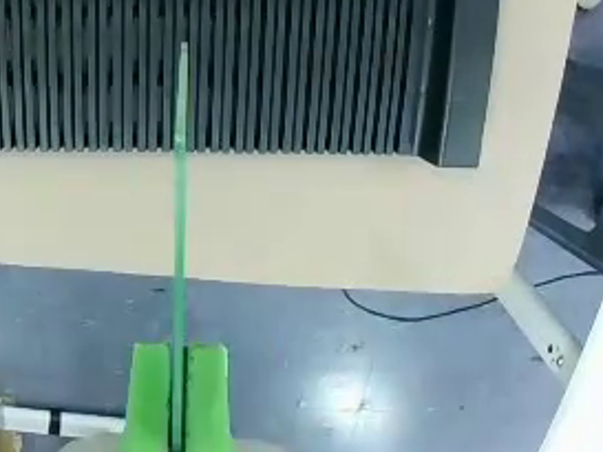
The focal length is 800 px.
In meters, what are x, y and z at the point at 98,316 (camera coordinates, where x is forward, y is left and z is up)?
(1.569, 0.411, -0.188)

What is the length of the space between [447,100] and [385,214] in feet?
0.358

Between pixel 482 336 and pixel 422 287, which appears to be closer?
pixel 422 287

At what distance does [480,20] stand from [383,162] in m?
0.126

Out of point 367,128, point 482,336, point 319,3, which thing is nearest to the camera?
point 319,3

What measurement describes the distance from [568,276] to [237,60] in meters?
1.429

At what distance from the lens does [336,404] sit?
5.803 feet

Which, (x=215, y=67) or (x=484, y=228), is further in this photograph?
(x=484, y=228)

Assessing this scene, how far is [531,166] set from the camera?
583 millimetres

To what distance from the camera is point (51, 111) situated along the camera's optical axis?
479 millimetres

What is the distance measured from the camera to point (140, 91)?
0.486 m

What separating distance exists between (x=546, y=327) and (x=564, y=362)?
4.8 cm

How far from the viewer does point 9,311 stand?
5.024 feet

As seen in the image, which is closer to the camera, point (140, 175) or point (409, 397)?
point (140, 175)

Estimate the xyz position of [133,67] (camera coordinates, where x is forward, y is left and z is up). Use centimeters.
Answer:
(48.0, 10.4, 10.0)

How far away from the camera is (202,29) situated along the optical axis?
0.476 m

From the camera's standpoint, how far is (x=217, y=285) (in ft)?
5.316

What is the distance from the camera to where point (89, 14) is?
0.458 meters

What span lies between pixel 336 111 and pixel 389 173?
0.074 m

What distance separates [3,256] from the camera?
1.748 ft

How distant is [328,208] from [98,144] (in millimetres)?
170

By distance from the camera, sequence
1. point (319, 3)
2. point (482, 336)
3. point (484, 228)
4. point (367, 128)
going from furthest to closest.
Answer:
point (482, 336)
point (484, 228)
point (367, 128)
point (319, 3)

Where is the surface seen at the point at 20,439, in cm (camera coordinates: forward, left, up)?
(160.7, 59.9, -47.8)
